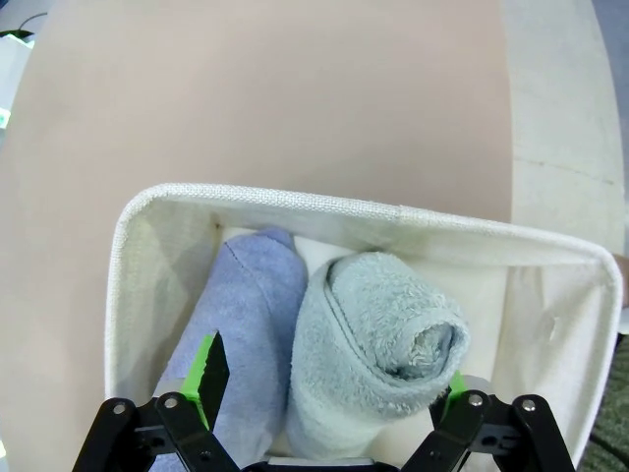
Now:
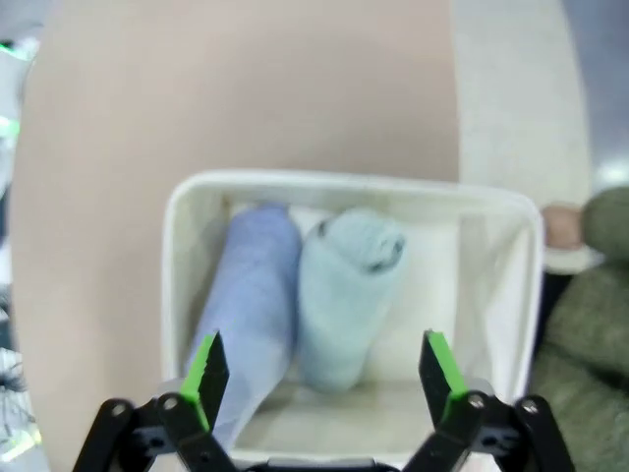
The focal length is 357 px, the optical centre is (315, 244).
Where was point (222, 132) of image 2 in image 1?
[225, 138]
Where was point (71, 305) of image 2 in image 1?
[42, 319]
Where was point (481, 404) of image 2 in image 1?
on the gripper
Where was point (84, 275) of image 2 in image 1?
[57, 289]
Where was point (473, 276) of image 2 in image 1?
[519, 343]
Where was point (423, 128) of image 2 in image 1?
[469, 152]
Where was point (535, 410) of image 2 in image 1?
on the gripper
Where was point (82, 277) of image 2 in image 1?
[55, 291]
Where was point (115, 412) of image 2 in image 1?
on the gripper
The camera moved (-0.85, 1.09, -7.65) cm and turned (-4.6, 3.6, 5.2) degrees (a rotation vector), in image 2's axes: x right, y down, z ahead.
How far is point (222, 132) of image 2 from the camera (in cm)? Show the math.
Match in image 1: (225, 138)
Lens distortion: too large to triangulate
Estimated depth ≈ 37.2 cm
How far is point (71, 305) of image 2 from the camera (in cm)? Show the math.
Match in image 1: (42, 319)
Lens distortion: too large to triangulate
Estimated depth ≈ 37.7 cm
